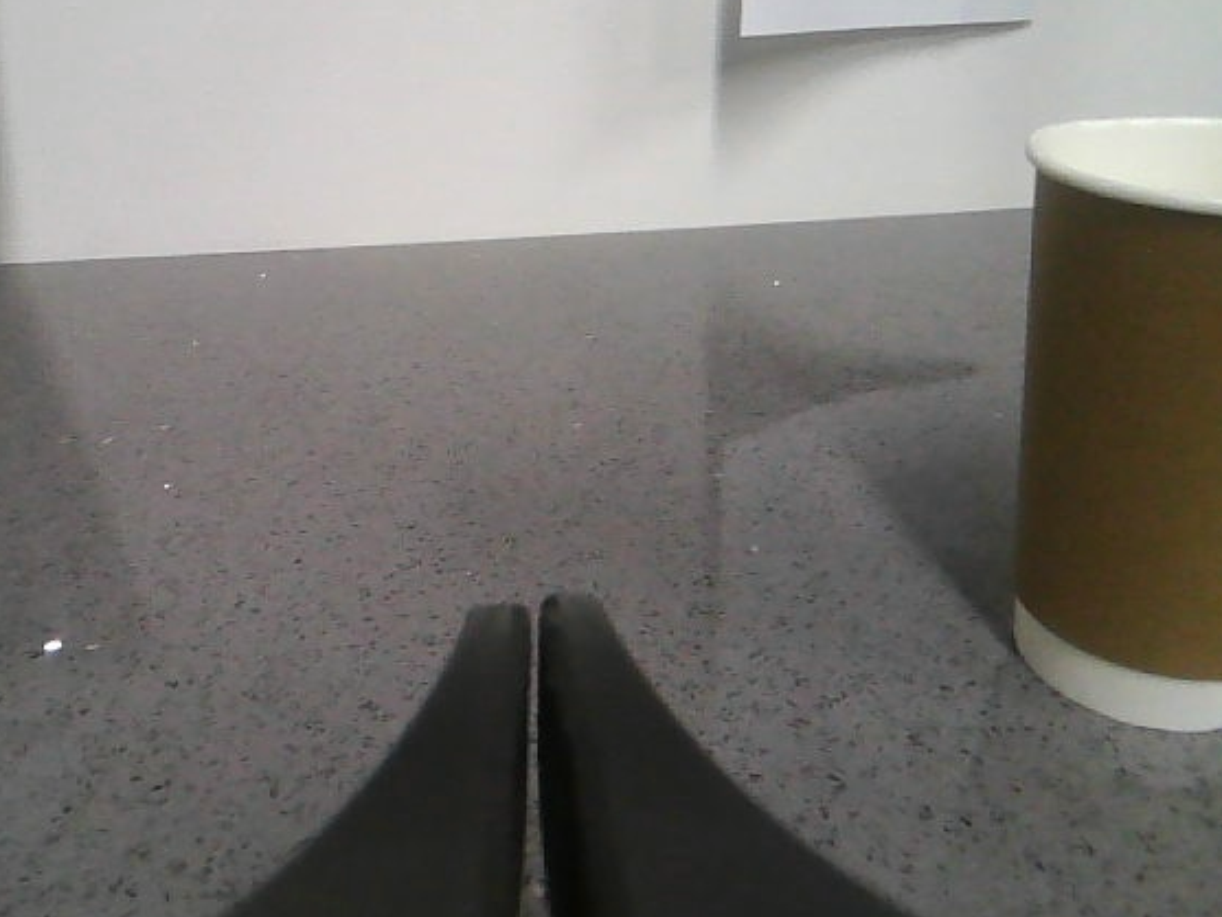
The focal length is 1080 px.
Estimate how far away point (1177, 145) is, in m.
0.270
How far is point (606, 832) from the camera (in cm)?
7.5
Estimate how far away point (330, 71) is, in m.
0.621
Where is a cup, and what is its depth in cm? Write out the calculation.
Location: (1141, 424)
Endpoints: (1132, 119), (1132, 722)
Span in pixels = 722 - 119 = 603 px
Real span: about 14.3 cm
Distance = focal length * real span / span in pixels = 1080 * 14.3 / 603 = 25.6 cm
